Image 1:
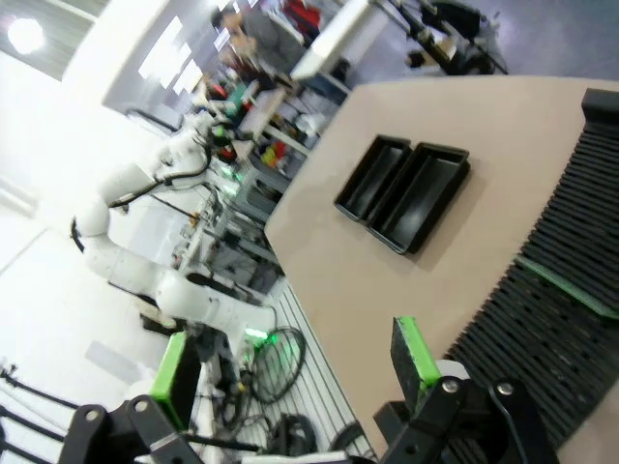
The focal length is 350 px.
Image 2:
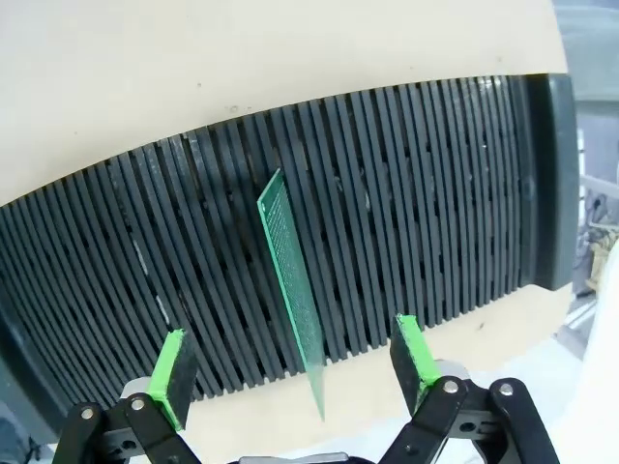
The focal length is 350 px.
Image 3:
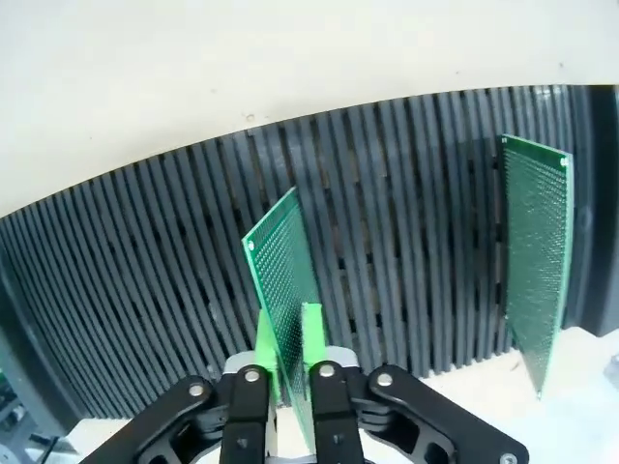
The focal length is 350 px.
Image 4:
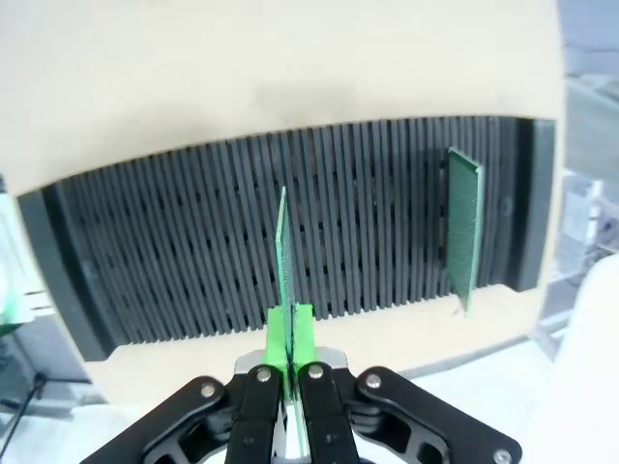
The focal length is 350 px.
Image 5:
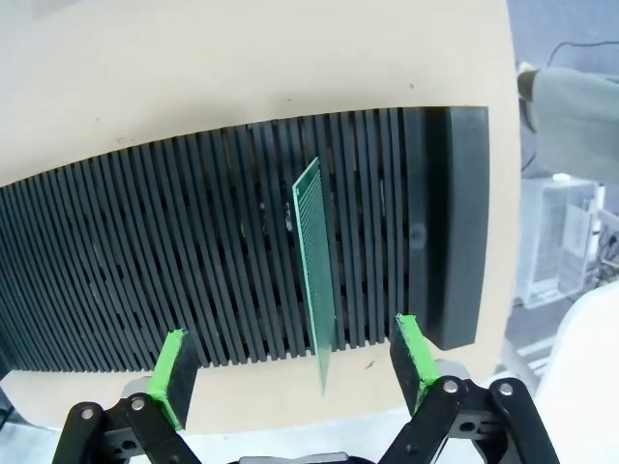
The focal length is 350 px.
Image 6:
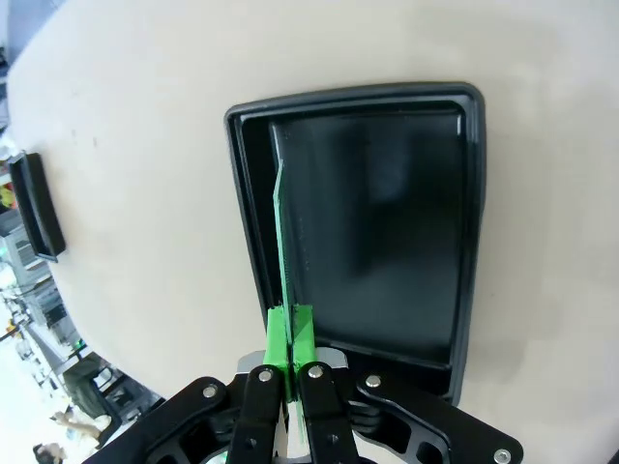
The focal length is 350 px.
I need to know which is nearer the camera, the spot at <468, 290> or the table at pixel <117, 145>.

The spot at <468, 290> is closer.

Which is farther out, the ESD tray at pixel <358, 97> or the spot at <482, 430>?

Probably the ESD tray at pixel <358, 97>.

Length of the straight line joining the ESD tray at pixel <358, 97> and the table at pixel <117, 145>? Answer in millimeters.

My estimate is 261 mm.

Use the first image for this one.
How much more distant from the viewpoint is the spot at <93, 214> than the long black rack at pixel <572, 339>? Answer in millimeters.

640 mm more distance.

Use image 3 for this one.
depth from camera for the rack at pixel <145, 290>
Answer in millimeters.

Roughly 189 mm.

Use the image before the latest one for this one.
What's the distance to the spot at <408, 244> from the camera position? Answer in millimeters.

It's roughly 235 mm from the lens.

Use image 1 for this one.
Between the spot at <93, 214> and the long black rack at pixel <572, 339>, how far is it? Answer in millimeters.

They're about 1101 mm apart.

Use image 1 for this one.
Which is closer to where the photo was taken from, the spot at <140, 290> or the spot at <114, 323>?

The spot at <140, 290> is closest.

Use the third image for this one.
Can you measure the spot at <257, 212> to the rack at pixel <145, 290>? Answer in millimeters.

Best guess: 84 mm.

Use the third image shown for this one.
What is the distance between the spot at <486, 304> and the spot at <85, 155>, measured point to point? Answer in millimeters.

That's roughly 268 mm.

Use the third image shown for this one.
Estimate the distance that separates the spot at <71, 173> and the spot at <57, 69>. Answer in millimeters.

Approximately 71 mm.

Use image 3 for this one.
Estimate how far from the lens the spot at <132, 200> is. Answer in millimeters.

Around 175 mm.

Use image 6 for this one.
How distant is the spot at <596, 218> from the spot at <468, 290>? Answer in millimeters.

I get 82 mm.

